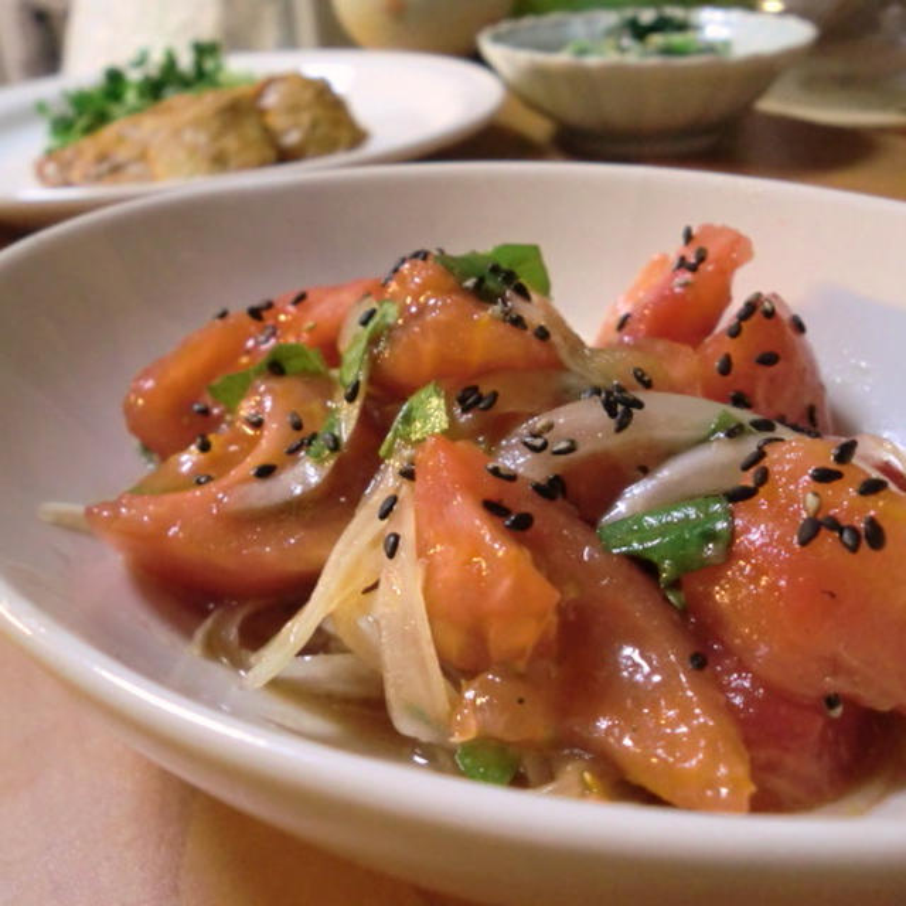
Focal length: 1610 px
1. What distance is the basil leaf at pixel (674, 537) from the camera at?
265 mm
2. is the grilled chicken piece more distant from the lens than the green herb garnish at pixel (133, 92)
No
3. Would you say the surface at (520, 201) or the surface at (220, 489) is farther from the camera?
The surface at (520, 201)
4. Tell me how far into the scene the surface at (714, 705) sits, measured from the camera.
255 mm
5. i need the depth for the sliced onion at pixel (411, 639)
263 mm
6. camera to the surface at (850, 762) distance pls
264 mm
